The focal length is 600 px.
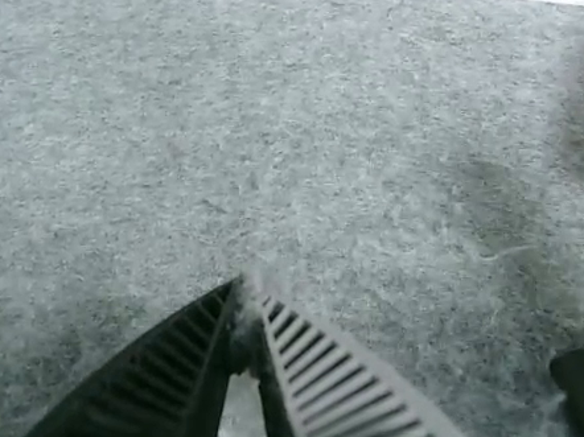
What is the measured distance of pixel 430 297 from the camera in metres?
0.247

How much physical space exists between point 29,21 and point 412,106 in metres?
0.246

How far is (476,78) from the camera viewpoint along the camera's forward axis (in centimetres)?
35.3

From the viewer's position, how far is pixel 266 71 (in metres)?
0.348

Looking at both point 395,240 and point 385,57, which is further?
point 385,57

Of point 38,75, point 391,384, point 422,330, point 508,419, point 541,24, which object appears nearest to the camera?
point 391,384

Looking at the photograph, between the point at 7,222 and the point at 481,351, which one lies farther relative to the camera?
the point at 7,222

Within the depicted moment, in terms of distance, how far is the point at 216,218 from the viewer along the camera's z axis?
270 mm

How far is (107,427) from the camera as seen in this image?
8.6 centimetres

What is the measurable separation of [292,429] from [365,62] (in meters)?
0.300

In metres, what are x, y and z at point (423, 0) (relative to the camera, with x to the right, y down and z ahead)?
(0.090, -0.150, 0.410)

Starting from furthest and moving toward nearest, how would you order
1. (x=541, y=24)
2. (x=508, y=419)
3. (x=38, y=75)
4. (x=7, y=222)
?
(x=541, y=24) → (x=38, y=75) → (x=7, y=222) → (x=508, y=419)

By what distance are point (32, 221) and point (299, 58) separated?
7.19 inches

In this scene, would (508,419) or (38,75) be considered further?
(38,75)

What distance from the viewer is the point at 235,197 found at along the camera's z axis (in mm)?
279

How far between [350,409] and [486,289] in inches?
6.86

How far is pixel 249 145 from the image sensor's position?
304 millimetres

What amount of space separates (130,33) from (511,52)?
239 mm

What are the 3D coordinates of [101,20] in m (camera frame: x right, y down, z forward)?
(-0.123, -0.128, 0.377)

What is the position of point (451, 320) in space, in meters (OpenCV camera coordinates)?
(0.063, 0.040, 0.241)

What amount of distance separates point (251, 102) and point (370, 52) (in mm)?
89

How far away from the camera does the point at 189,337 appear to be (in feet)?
0.360

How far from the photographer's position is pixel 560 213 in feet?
0.928
